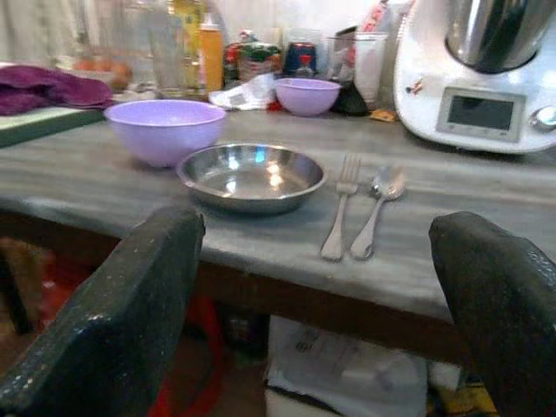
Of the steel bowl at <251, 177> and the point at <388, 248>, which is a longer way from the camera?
steel bowl at <251, 177>
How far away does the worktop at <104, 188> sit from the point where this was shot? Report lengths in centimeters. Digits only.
38.5
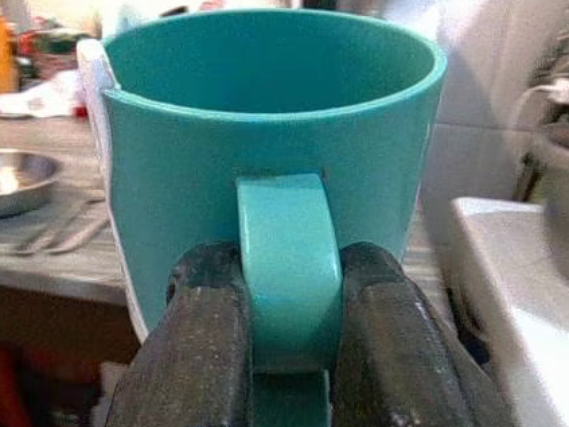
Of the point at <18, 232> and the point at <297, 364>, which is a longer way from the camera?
point at <18, 232>
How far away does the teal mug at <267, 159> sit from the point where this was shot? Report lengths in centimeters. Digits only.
9.1
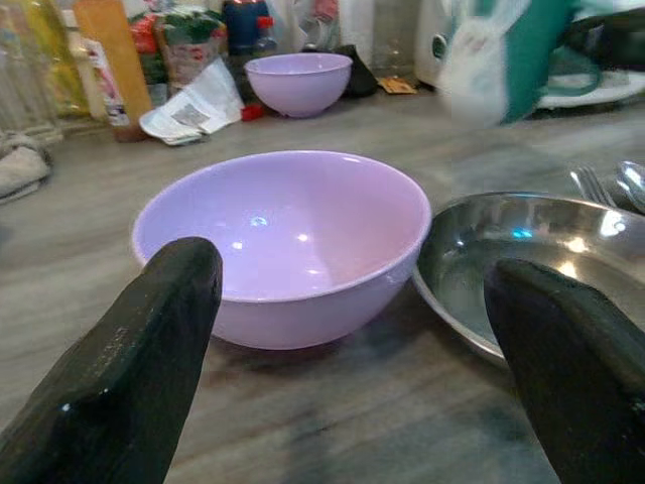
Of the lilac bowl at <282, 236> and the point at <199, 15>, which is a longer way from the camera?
point at <199, 15>
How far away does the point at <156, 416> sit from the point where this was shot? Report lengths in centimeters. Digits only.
6.6
